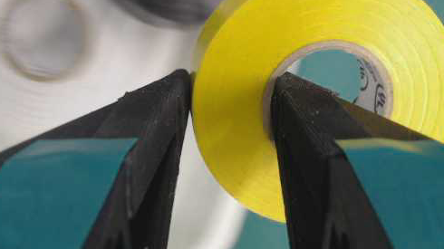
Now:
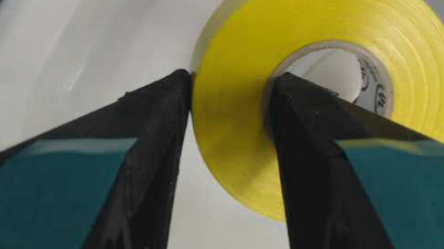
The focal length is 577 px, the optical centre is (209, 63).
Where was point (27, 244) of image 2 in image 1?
on the gripper
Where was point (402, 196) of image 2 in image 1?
on the gripper
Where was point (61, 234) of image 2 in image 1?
on the gripper
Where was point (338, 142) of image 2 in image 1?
on the gripper
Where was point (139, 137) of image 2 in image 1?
on the gripper
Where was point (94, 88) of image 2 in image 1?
out of view
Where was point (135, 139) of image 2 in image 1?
on the gripper
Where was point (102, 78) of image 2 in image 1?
out of view
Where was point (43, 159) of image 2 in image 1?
on the gripper
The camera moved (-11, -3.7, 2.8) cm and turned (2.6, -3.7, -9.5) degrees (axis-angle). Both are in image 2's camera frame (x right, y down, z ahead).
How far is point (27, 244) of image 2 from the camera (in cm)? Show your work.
Match in image 1: it moves with the camera, so can't triangulate
Estimated depth ≈ 7.0 cm
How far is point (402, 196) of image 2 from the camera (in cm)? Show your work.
Match in image 1: it moves with the camera, so can't triangulate
Estimated depth ≈ 7.7 cm
